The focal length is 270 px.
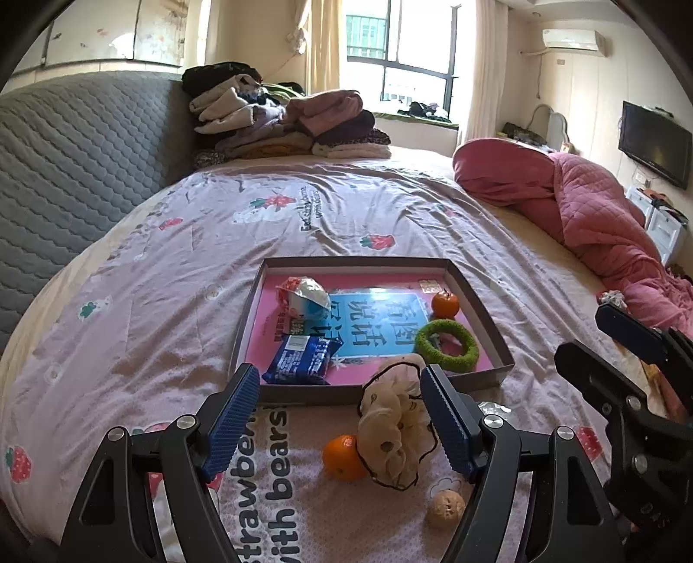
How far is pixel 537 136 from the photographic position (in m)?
2.06

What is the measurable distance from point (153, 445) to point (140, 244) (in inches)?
22.58

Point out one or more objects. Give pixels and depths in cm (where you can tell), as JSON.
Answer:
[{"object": "beige scrunchie", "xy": [394, 427], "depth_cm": 16.6}, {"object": "walnut", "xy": [445, 508], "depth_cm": 14.6}, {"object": "blue snack packet", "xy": [301, 360], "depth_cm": 25.0}, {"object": "shallow pink-lined box", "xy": [481, 310], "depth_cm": 32.1}, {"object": "pink quilt", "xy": [585, 217]}, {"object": "green ring", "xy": [447, 345]}]

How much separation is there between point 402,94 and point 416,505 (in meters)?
3.74

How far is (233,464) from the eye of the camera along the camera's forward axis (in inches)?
7.14

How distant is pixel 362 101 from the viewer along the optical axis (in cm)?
100.8

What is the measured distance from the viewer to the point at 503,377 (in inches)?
9.98

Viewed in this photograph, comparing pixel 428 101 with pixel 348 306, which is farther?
pixel 428 101

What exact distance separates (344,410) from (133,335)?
29.1 centimetres

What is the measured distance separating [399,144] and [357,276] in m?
2.71

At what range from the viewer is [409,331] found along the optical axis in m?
0.32

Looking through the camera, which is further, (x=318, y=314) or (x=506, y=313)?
(x=506, y=313)

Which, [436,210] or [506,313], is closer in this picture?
[506,313]

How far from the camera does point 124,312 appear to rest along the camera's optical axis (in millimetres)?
305

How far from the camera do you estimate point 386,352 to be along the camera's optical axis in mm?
292

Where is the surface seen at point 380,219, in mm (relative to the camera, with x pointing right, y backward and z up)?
(84, -572, 170)

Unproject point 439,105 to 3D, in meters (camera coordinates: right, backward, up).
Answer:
(1.283, -2.683, 2.526)

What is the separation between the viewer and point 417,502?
16.7 cm
